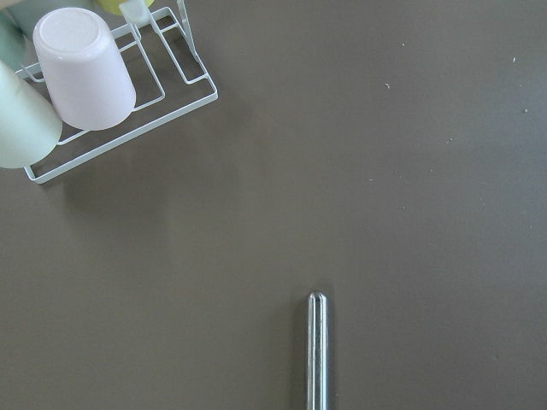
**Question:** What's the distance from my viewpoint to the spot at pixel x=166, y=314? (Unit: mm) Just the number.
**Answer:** 419

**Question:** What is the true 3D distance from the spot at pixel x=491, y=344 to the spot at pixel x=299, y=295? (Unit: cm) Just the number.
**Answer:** 22

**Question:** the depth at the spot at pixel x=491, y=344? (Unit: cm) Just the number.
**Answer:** 43

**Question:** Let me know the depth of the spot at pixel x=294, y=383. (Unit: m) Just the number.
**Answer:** 0.41

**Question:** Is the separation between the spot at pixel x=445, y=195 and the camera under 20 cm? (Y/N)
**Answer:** N

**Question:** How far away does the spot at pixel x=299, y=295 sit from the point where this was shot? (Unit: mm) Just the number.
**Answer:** 431

